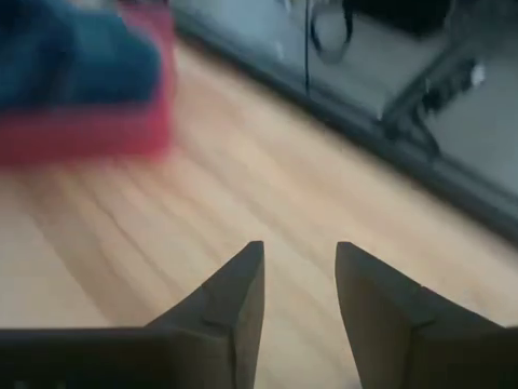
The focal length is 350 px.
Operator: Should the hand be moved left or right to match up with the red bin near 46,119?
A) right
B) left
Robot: B) left
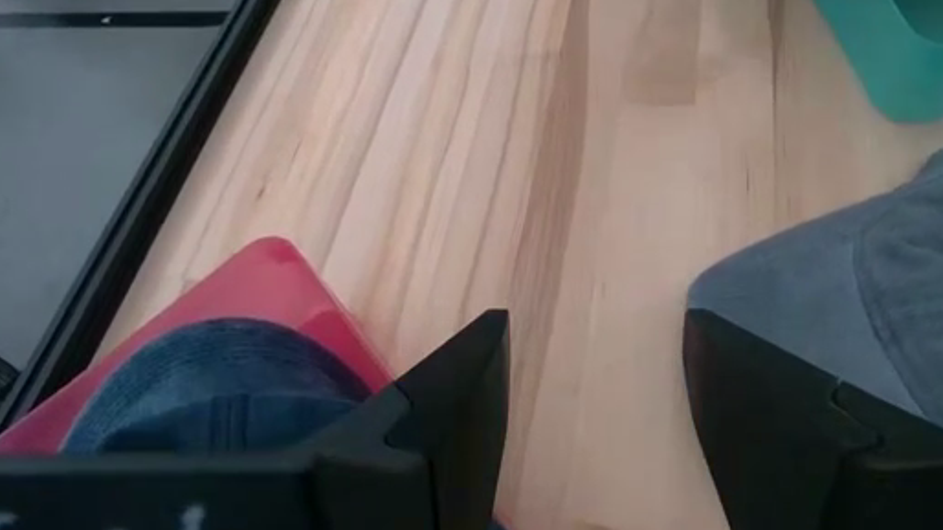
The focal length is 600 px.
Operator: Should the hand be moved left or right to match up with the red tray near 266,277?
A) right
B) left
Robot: B) left
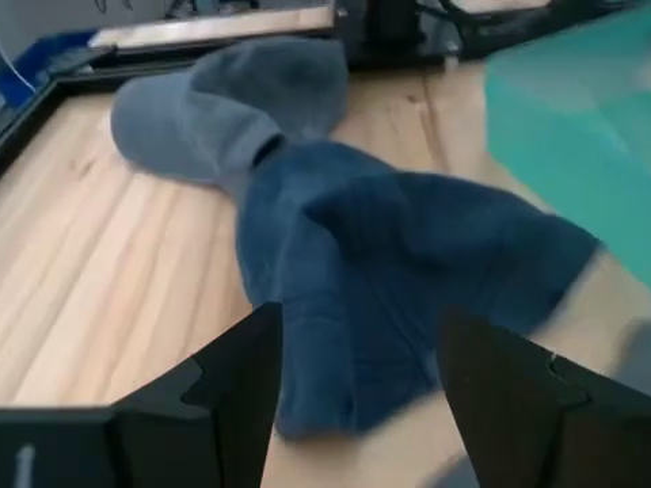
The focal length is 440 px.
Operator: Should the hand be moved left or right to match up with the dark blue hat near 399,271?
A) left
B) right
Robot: B) right
